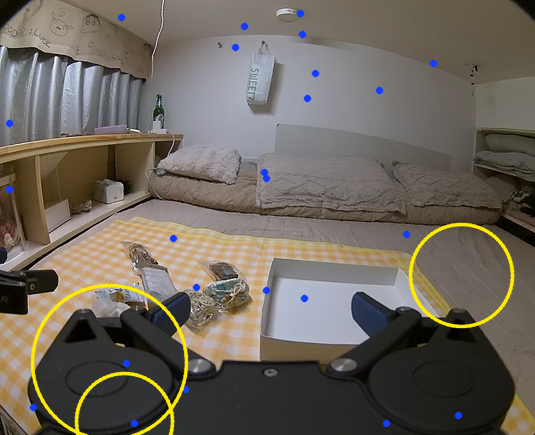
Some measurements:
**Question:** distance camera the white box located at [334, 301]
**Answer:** That's 0.50m.

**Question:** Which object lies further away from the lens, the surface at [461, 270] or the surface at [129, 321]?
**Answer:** My answer is the surface at [461, 270].

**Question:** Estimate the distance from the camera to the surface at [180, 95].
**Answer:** Roughly 1.28m from the viewpoint.

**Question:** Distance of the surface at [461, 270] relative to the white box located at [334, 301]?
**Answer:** ~0.50m

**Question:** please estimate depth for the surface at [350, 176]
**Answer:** Estimated at 1.15m.

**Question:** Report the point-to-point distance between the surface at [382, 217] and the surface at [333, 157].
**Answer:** roughly 0.44m

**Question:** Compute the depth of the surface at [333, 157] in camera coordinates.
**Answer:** Approximately 1.28m.

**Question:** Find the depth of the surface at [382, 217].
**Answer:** It's 1.06m away.

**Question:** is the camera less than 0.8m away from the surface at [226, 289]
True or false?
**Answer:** True.

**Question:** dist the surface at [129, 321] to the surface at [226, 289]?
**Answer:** Close to 0.40m.

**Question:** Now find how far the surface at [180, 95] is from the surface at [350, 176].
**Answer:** Approximately 1.10m.

